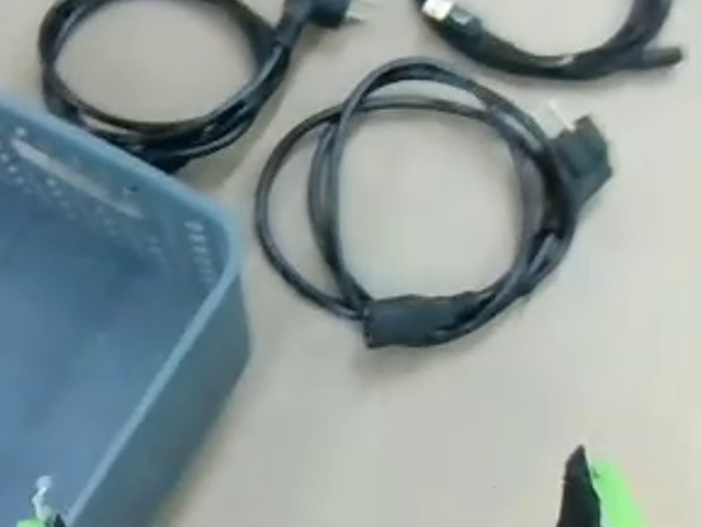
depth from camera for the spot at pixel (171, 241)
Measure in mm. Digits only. 408
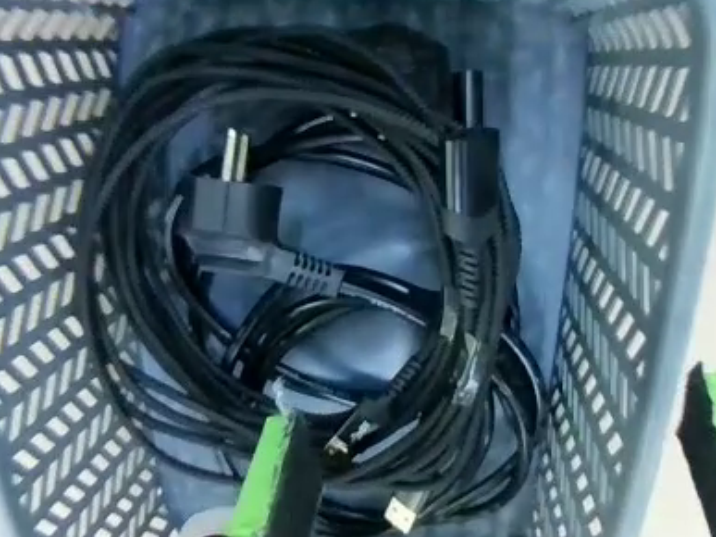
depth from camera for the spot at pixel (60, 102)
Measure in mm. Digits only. 239
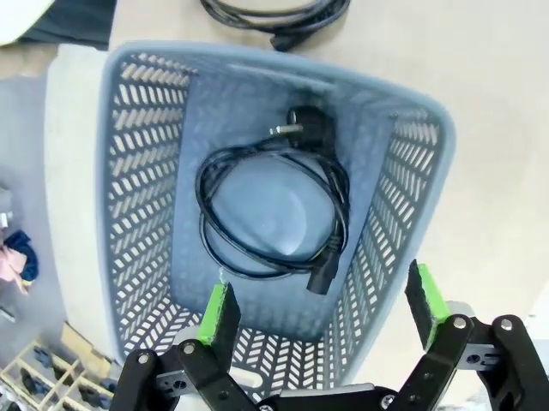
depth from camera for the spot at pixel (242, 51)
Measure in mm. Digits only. 155
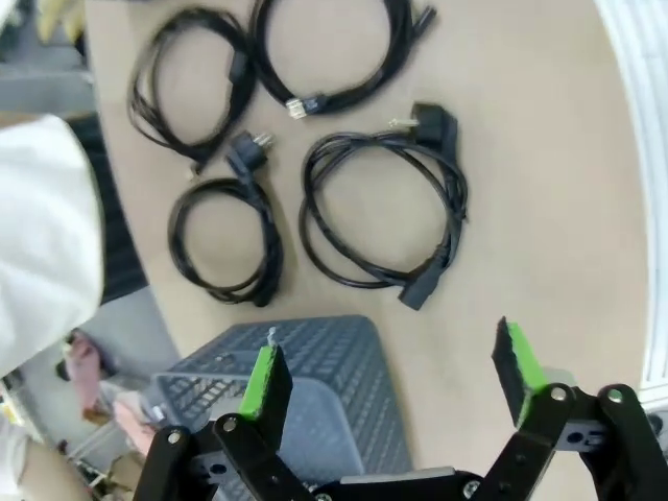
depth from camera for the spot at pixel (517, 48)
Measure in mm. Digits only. 257
